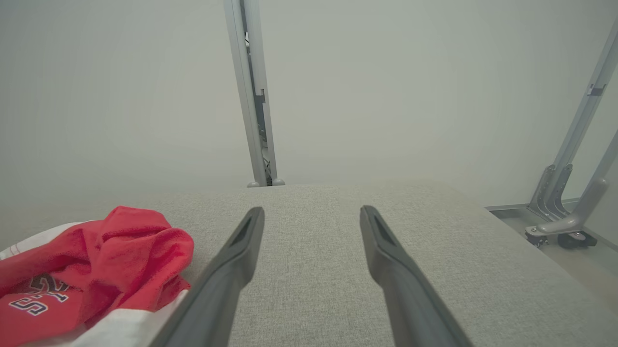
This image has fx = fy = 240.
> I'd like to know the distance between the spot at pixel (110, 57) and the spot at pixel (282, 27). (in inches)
Approximately 16.5 inches.
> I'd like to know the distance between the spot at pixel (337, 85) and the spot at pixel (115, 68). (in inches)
Approximately 21.8 inches.
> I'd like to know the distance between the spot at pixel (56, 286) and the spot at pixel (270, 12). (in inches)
Approximately 24.9 inches.
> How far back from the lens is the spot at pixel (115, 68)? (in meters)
Approximately 0.562 meters.
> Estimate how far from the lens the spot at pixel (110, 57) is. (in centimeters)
Approximately 55.0 centimeters.
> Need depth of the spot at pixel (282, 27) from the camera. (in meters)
Approximately 0.566 meters.
